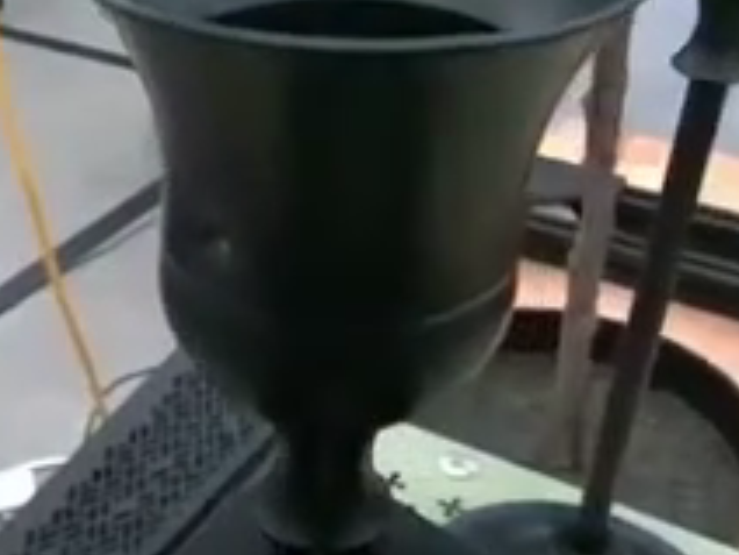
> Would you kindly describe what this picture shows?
A dark, goblet-shaped vessel with a flared rim stands in the foreground, with a perforated dark surface, a slender dark stand and other blurry items around it.
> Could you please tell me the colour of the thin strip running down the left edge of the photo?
Yellow-orange
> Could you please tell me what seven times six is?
Seven times six is forty-two.
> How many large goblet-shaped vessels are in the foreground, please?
Just one
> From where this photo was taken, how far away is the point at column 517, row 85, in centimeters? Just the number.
8
